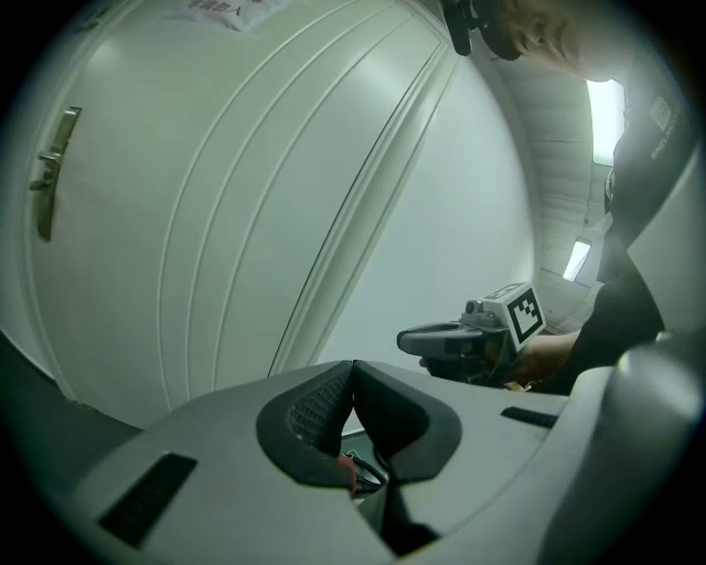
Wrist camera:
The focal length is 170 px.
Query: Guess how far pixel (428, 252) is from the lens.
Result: 53.4 cm
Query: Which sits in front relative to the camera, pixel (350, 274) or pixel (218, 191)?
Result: pixel (218, 191)
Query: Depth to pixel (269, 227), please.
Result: 31.9 cm
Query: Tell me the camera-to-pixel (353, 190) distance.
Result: 36.2 cm
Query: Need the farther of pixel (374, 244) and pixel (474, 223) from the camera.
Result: pixel (474, 223)
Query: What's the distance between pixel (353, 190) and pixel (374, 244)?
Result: 14.5 cm
